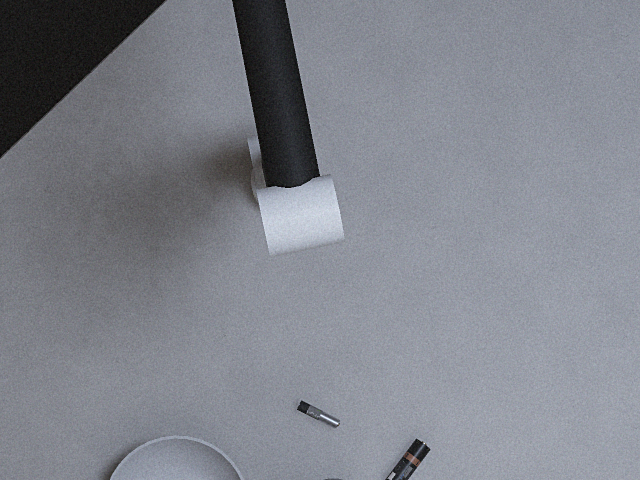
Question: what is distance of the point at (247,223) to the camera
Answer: Approximately 1.76 meters.

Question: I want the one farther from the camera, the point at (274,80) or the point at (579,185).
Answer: The point at (579,185).

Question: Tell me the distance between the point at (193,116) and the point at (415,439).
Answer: Around 0.40 meters, point to point.

